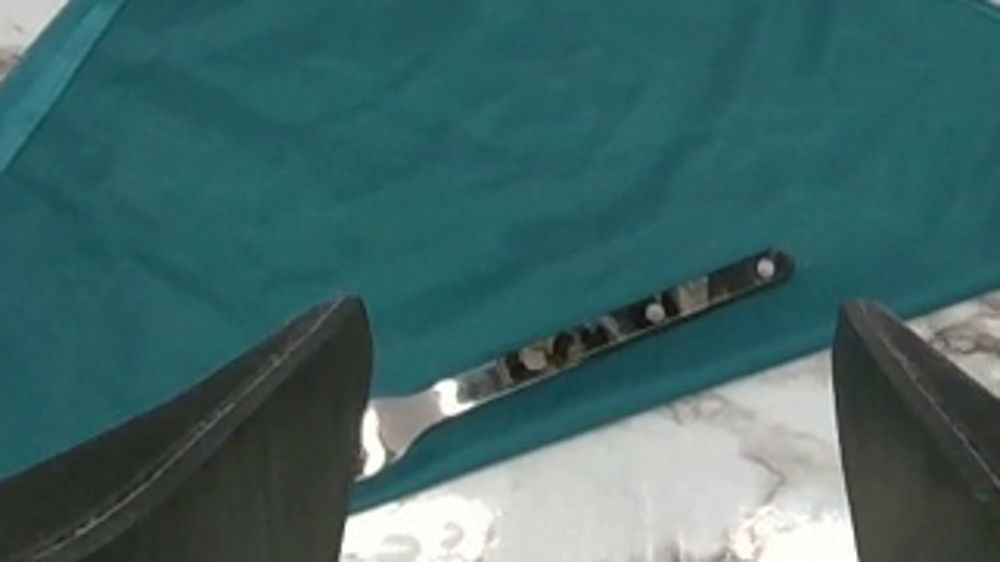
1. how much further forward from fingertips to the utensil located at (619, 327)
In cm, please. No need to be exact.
16 centimeters
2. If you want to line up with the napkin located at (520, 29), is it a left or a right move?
left
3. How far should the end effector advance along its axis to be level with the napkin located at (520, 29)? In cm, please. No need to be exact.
27 centimeters
